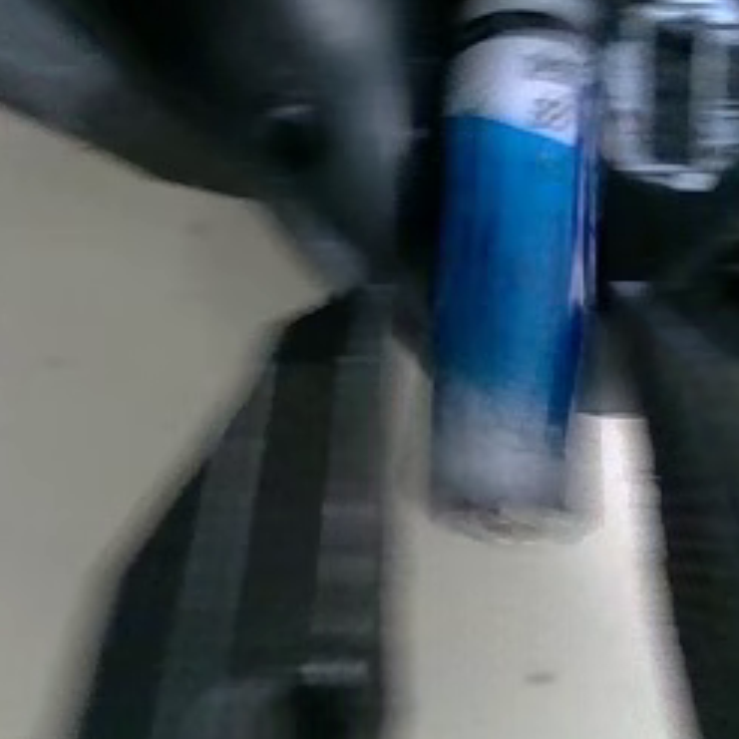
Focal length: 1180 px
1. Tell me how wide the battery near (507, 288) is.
About 1.3 cm.
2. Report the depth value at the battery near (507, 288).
About 9.4 cm.
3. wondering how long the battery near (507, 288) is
About 4.0 cm.
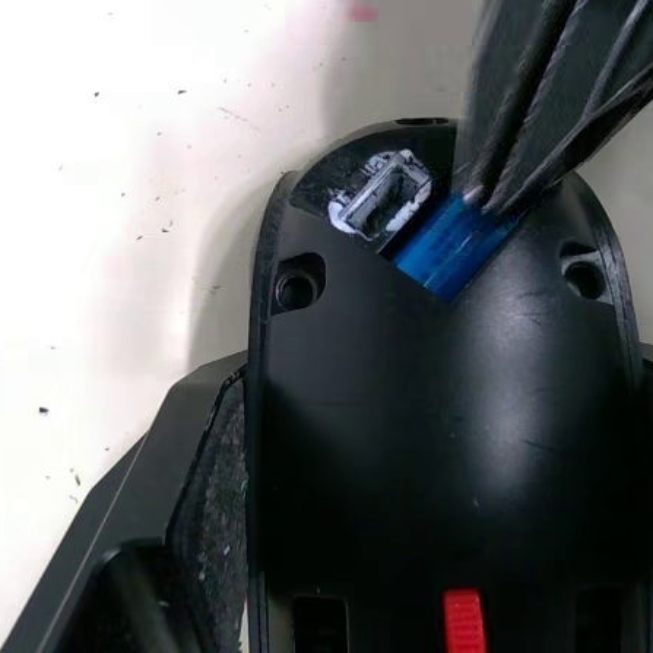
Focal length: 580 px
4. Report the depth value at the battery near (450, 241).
About 8.2 cm.
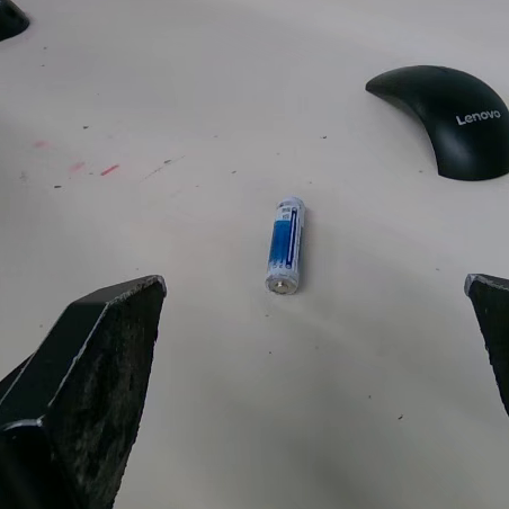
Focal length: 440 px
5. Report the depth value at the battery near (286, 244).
About 18.8 cm.
